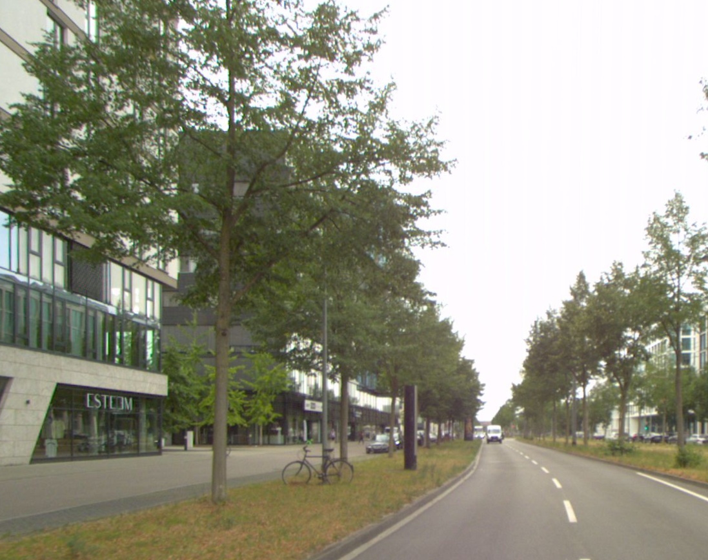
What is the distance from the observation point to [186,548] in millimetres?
7588

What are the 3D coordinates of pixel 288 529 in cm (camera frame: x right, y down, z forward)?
(-101, 376, 872)

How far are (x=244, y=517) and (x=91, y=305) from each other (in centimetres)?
2274

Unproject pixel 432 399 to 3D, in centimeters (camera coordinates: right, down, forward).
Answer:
(560, 824, 4094)

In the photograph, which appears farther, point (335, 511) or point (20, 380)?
point (20, 380)

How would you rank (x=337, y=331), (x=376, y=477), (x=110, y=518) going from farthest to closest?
(x=337, y=331)
(x=376, y=477)
(x=110, y=518)

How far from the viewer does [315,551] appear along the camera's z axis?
699 centimetres

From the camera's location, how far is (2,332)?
26755 mm

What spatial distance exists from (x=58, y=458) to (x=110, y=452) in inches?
356

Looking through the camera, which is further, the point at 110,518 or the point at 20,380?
the point at 20,380

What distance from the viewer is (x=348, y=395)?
20750mm

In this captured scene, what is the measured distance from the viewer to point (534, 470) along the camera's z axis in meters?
20.8

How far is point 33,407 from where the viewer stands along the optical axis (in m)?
25.9

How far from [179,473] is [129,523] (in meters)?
13.5

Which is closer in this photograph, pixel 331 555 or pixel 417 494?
pixel 331 555

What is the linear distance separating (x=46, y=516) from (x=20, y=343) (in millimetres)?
15754

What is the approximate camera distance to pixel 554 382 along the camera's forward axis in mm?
47030

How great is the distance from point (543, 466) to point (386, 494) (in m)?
12.9

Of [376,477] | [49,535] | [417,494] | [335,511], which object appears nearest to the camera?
[49,535]

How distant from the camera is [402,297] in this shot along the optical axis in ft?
41.9

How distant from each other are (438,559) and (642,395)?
6553 centimetres

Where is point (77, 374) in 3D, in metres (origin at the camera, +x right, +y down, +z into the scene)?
(-11.82, 4.44, 28.62)

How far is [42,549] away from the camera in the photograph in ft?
26.1
